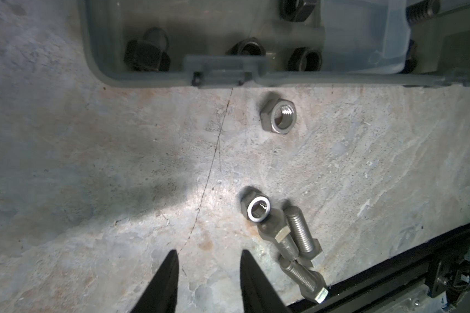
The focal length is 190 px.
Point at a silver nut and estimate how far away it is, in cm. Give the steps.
Location: (278, 113)
Edges: (260, 112), (296, 119)
Span in the image = sqrt((296 - 260)^2 + (119 - 112)^2) = 37 px
Physical span ≈ 2.8 cm
Distance from the camera = focal length * physical span / span in the image = 190 * 2.8 / 37 = 14.4 cm
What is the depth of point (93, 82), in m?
0.11
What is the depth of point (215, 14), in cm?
12.0
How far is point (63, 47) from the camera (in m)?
0.10
